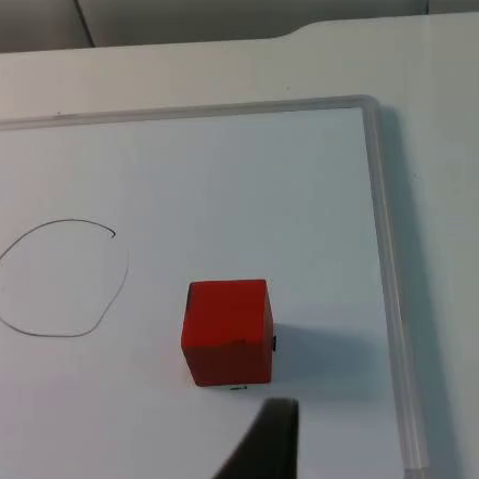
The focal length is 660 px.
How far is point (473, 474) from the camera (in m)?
0.387
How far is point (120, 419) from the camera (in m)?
0.419
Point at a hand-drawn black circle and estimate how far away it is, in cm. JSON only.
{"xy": [66, 220], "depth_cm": 53.9}
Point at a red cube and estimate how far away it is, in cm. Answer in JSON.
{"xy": [228, 325], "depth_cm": 39.1}
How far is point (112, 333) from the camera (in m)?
0.463
